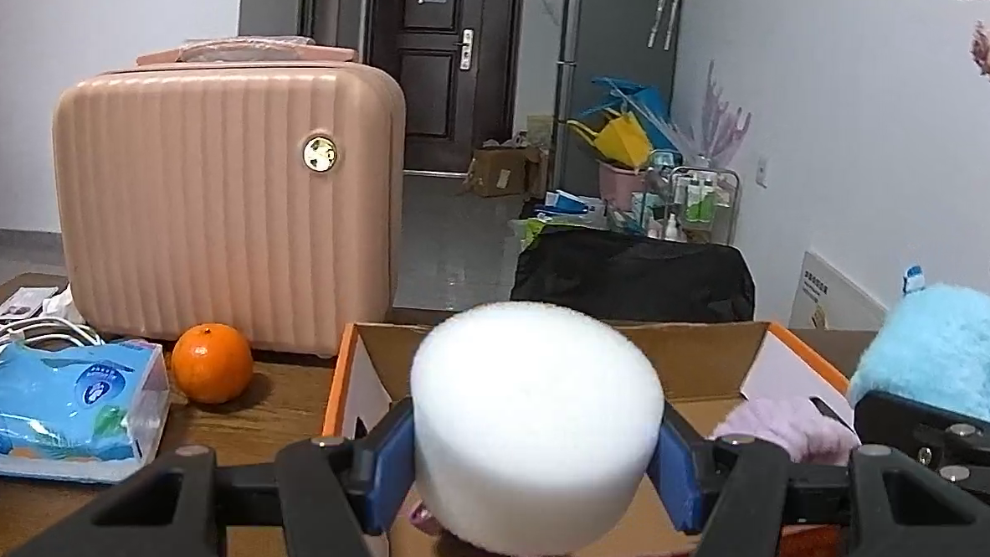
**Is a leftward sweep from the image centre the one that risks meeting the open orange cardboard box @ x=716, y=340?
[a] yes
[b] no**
[b]

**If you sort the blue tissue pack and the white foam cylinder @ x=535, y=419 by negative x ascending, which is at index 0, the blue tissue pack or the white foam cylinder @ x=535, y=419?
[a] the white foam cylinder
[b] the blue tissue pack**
[a]

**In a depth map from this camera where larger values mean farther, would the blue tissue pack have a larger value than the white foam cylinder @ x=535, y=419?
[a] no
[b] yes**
[b]

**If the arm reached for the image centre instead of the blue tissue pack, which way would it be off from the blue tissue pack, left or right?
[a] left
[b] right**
[b]

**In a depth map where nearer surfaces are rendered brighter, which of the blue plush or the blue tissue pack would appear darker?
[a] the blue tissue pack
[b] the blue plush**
[a]

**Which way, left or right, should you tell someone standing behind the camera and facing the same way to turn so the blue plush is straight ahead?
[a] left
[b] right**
[b]

